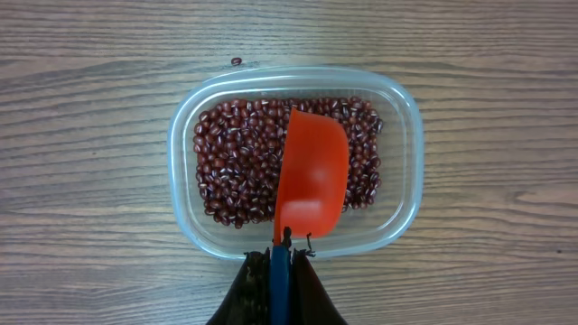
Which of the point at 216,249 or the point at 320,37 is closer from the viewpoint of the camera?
the point at 216,249

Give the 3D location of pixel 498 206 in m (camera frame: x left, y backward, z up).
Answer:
(-0.204, -0.279, -0.043)

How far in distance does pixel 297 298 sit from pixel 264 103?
0.516 feet

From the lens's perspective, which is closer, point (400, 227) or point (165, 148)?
point (400, 227)

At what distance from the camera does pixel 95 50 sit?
0.230 meters

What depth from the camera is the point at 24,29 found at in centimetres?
22.3

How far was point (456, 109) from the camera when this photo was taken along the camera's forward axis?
0.263m

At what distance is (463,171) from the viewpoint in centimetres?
27.1

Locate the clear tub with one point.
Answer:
(407, 117)

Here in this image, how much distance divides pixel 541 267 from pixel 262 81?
0.333m

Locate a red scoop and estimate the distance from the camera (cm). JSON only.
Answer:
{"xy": [314, 176], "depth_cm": 12.2}

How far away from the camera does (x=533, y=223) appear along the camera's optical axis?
0.285 m

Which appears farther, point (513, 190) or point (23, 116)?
point (513, 190)

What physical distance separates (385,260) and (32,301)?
0.312 m

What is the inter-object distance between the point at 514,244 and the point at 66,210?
1.353 feet

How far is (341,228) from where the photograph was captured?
0.865 ft

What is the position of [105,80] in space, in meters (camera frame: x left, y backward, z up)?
(0.145, -0.233, 0.064)

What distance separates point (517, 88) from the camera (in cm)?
26.6

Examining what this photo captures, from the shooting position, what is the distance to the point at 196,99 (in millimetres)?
170
